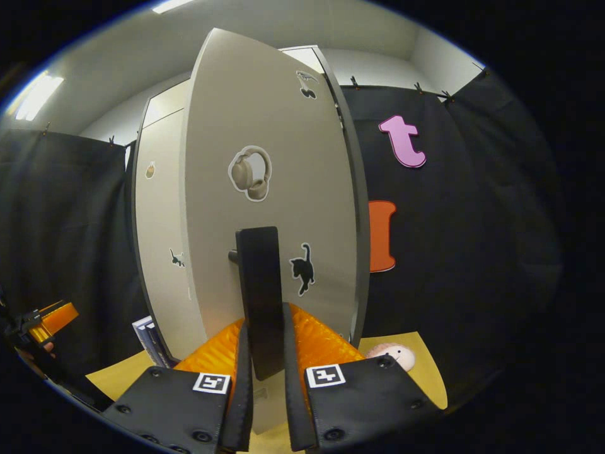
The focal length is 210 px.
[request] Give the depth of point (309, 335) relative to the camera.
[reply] 10.8 centimeters.
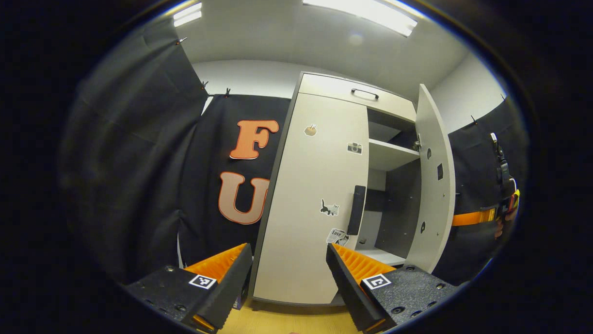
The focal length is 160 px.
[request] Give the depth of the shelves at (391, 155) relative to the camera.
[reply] 50.3 centimeters.
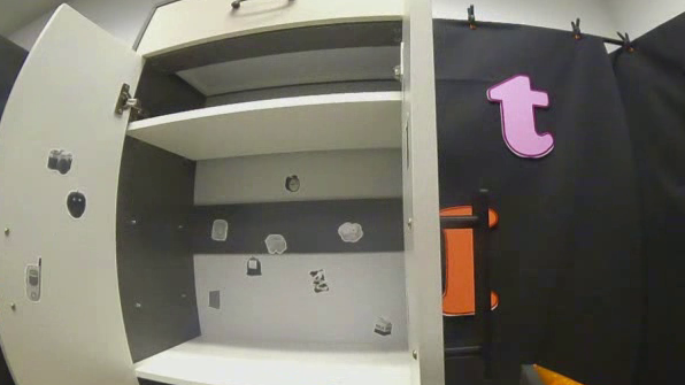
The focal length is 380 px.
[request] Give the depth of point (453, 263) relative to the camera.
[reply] 60.8 centimeters.
